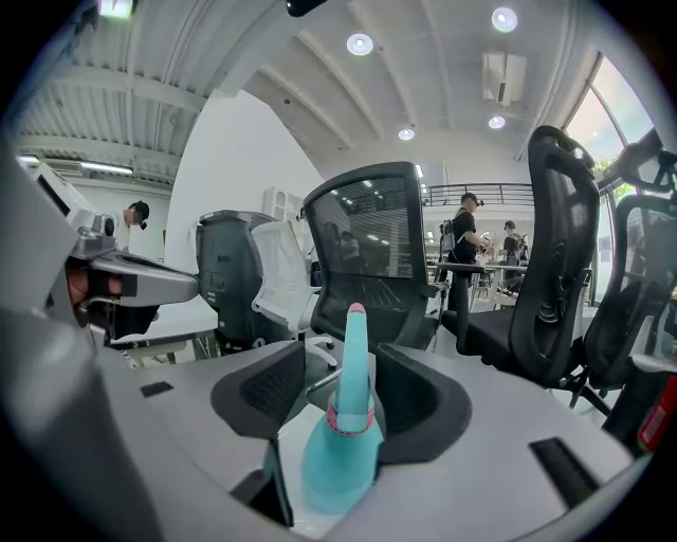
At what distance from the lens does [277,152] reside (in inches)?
98.91

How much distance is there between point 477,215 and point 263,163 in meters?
5.119

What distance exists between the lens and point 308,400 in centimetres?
66.8

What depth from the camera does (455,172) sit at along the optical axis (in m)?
3.880

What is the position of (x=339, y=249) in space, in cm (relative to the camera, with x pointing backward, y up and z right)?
(-62.2, 7.2, -0.3)

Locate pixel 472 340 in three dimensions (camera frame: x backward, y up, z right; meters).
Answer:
(-0.451, -0.262, 0.477)

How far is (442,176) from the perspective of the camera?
422.5 centimetres

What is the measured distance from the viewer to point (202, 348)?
20.69 inches

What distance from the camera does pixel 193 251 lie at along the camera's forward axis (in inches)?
17.41

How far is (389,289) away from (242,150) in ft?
9.545

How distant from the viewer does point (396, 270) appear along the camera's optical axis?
1.604 ft

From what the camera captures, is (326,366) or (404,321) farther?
(326,366)

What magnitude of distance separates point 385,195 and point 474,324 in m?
0.563

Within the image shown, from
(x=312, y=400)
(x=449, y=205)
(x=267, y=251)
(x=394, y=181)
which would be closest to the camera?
(x=394, y=181)

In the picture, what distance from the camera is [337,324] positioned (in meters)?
0.615

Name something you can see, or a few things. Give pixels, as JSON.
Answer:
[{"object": "bottle", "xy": [344, 446]}]

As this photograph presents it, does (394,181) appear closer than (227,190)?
Yes

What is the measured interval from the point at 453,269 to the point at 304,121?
6565 mm
